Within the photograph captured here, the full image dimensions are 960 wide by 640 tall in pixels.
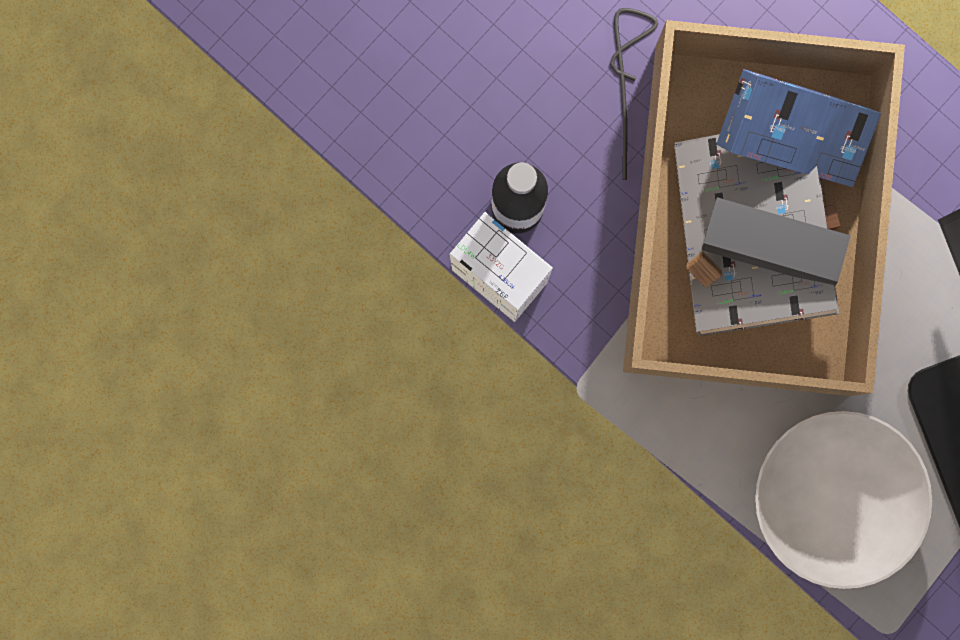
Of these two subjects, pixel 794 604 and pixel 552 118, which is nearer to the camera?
pixel 552 118

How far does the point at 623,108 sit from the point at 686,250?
0.18m

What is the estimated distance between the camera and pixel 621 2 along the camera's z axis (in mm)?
2050

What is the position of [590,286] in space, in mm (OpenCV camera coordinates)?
(126, -38, 2027)

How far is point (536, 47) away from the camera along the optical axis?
2.05m

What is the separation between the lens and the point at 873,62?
1978mm

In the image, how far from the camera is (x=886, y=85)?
76.79 inches

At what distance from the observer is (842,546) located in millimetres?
1997

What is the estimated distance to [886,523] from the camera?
1994 mm

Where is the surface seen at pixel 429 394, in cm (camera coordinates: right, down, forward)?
(-8.1, 11.9, 282.5)

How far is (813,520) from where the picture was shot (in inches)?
78.82

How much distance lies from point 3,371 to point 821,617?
4.455 ft

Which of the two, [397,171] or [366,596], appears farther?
[366,596]

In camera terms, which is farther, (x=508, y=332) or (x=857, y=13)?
(x=508, y=332)

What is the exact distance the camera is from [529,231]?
6.665 ft

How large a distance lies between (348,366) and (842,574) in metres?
1.07

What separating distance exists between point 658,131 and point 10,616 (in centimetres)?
145.3
